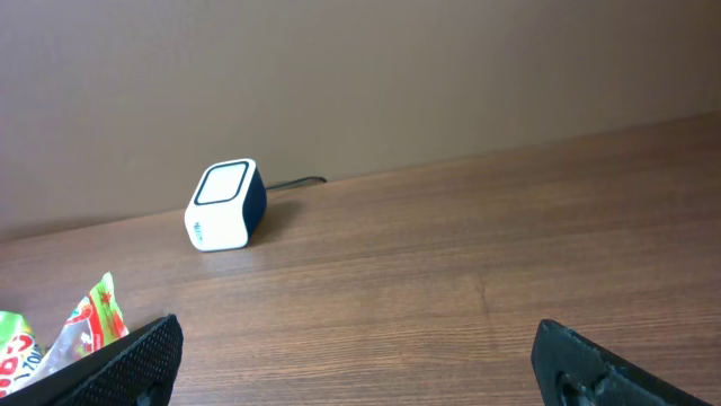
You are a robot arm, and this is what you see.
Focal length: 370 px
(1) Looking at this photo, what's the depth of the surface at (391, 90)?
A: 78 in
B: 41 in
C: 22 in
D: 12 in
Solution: C
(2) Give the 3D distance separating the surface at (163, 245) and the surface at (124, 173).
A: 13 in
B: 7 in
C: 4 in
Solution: B
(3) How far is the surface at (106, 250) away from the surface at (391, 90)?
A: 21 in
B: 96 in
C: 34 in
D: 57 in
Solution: A
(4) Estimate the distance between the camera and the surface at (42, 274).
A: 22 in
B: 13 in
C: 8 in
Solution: A
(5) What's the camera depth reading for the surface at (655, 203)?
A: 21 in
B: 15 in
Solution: B
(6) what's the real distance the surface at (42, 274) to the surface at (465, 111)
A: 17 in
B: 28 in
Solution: B
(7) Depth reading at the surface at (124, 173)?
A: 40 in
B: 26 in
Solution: B
